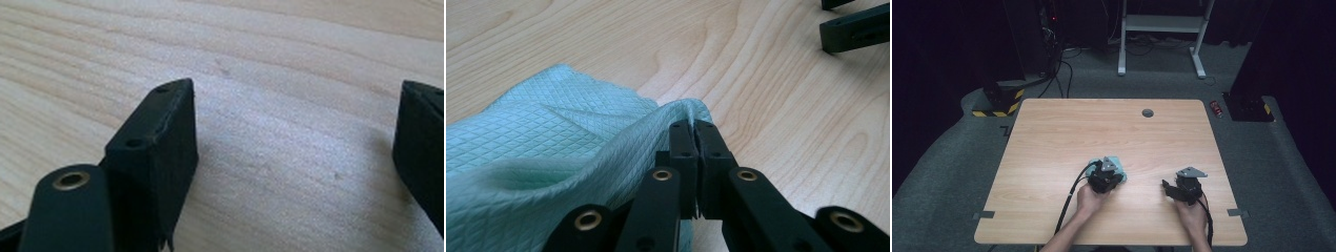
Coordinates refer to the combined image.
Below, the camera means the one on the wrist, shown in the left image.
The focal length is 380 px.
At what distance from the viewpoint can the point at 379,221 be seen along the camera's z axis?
0.318 ft

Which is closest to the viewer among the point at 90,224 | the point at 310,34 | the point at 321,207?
the point at 90,224

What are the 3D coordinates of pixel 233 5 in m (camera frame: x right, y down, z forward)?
(0.004, -0.042, 0.131)

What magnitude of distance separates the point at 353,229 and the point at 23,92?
0.10 metres

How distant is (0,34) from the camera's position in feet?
0.44

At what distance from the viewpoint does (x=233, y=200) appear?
103 mm

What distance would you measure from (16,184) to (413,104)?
0.10 meters

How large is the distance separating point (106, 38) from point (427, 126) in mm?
102

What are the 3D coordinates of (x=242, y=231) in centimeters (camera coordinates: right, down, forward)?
(0.5, 2.7, 10.0)

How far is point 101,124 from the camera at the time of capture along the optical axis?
0.12 metres

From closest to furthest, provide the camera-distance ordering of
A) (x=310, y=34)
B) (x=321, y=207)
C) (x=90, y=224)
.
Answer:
(x=90, y=224)
(x=321, y=207)
(x=310, y=34)

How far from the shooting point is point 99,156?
0.369 ft

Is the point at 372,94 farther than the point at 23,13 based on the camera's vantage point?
No

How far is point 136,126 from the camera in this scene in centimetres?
7.3

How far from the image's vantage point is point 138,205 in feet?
0.22

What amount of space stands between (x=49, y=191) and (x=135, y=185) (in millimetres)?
13

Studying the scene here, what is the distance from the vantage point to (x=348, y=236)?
9.6 centimetres

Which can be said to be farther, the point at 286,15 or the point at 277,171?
the point at 286,15

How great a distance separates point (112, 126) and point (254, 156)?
4.3 centimetres

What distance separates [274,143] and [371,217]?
1.27 inches

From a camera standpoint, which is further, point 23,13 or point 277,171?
point 23,13

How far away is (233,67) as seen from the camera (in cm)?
12.0

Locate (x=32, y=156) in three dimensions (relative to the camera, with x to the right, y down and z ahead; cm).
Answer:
(-5.3, 0.8, 11.5)
